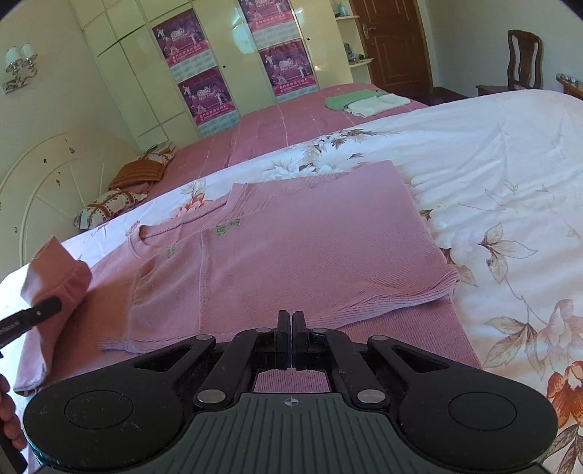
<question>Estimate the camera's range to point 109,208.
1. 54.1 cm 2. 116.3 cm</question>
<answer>2. 116.3 cm</answer>
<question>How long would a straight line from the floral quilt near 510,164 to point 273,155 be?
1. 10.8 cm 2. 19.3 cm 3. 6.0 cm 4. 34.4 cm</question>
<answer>4. 34.4 cm</answer>
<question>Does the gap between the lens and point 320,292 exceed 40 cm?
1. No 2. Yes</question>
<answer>1. No</answer>
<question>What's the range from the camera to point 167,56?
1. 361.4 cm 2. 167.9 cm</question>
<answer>2. 167.9 cm</answer>
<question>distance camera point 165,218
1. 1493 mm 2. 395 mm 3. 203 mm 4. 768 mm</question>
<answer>2. 395 mm</answer>
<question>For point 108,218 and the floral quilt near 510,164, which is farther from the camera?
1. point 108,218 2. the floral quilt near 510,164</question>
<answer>1. point 108,218</answer>
